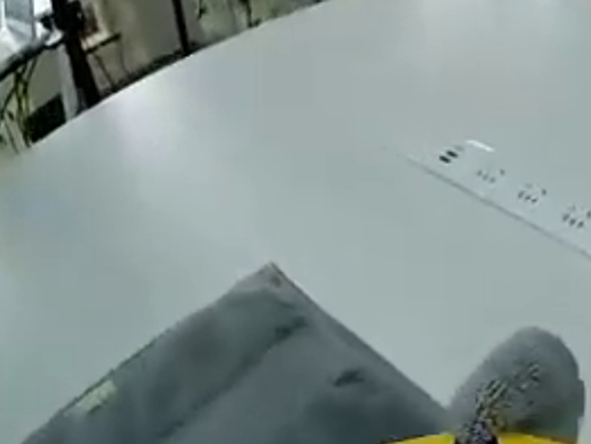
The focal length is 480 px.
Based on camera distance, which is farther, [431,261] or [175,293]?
[175,293]

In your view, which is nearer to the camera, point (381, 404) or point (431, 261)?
point (381, 404)

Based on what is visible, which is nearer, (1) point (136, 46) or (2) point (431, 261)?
(2) point (431, 261)

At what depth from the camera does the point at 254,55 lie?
26.00 inches

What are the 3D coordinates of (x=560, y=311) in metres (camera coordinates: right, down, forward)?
(0.163, 0.058, 0.262)

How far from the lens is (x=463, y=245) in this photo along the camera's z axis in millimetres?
323

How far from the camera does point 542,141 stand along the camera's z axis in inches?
15.37

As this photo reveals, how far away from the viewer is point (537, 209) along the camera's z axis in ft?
1.08

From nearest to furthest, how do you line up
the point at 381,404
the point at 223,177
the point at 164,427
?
the point at 381,404 < the point at 164,427 < the point at 223,177

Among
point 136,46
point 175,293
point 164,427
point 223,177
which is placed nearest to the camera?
point 164,427

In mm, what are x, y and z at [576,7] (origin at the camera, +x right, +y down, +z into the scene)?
(440, -369, 639)

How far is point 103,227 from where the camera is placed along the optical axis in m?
0.44

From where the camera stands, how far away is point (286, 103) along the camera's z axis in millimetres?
531

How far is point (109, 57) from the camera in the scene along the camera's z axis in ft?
9.74

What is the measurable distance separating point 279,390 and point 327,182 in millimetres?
192

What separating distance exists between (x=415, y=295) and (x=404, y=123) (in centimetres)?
21.1

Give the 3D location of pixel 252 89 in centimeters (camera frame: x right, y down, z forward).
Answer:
(-5.9, -15.9, 57.5)

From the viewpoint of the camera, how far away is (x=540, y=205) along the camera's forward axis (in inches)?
13.11

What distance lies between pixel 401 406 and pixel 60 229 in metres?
0.38

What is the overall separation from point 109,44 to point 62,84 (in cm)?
118.6

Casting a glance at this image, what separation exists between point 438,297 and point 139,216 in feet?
0.93

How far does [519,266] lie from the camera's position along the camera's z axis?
29.7cm

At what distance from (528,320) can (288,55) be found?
0.50 metres
